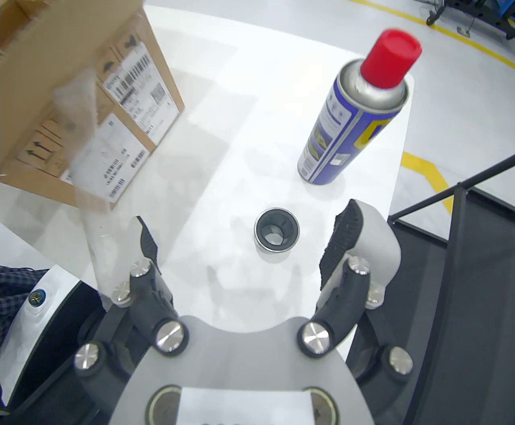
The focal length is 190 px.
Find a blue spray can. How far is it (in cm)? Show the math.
Position in the image: (354, 120)
Endpoints: (333, 83), (382, 131)
Apparent size = sqrt((382 - 333)^2 + (131 - 83)^2) = 69 px
Actual size: about 6.2 cm
Distance from the camera = focal length * actual size / apparent size = 190 * 6.2 / 69 = 17.1 cm
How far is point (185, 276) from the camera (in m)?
0.269
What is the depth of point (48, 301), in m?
0.456
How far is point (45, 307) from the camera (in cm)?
44.9
